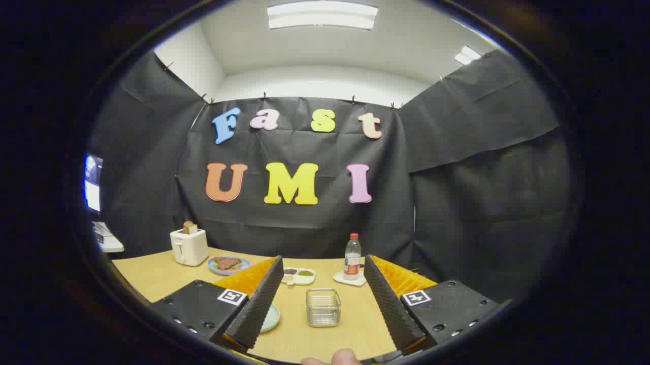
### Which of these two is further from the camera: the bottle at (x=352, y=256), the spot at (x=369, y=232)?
the spot at (x=369, y=232)

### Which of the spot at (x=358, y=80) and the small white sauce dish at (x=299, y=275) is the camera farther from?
the spot at (x=358, y=80)

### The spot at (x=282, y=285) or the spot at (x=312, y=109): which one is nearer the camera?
the spot at (x=282, y=285)

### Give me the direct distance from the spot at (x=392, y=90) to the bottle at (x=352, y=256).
225.0 cm

